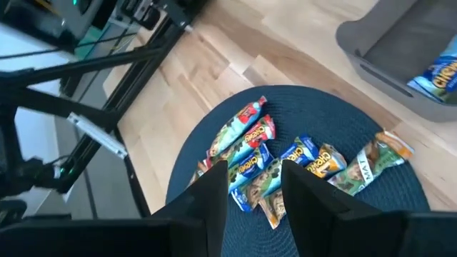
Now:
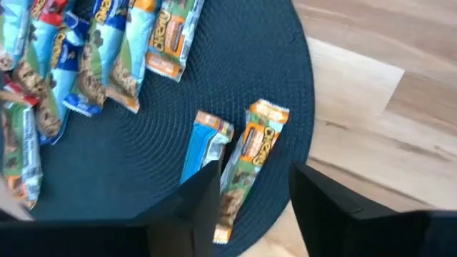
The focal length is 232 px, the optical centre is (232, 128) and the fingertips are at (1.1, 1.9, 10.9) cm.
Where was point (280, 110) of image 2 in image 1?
out of view
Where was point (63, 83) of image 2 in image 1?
[238, 182]
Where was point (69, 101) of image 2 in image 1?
[234, 192]
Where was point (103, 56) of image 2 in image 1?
[272, 183]
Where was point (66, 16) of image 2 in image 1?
[261, 145]
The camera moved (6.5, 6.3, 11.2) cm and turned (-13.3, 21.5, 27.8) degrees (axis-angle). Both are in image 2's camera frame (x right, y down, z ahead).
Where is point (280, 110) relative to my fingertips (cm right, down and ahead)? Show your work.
Match in image 1: out of view, so can't triangulate
Estimated depth ≈ 18.5 cm
Right of the camera = (x − centre x) × depth / focal length = (280 − 232) × 18.5 / 232 = 3.8 cm
Down from the camera = (y − centre y) × depth / focal length = (110 − 128) × 18.5 / 232 = -1.4 cm
Offset = (right, down, depth) − fingertips = (3.8, -1.4, 18.5) − (1.1, 1.9, 10.9) = (2.7, -3.3, 7.6) cm
Is that point where the fingertips would close? no
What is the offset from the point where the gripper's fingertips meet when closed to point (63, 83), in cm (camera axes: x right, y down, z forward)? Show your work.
Match in image 1: (238, 182)
Lens distortion: small
With the camera's turn undone = (238, 182) rotated by (13.3, -21.5, -27.8) degrees = (164, 142)
Parallax in x = 164 − 63 = 101 px
Pixels from centre = 164 − 232 = -68 px
Depth = (focal length × move right − pixels from centre × move ahead) / parallax = (232 × 6.5 − (-68) × 11.2) / 101 = (1508 − (-761.6)) / 101 = 2269.6 / 101 = 22.5 cm
Right of the camera ≈ -16.6 cm
Down from the camera ≈ -4.5 cm
Offset = (right, down, depth) − fingertips = (-16.6, -4.5, 22.5) − (1.1, 1.9, 10.9) = (-17.7, -6.4, 11.6) cm
Is that point where the fingertips would close? no
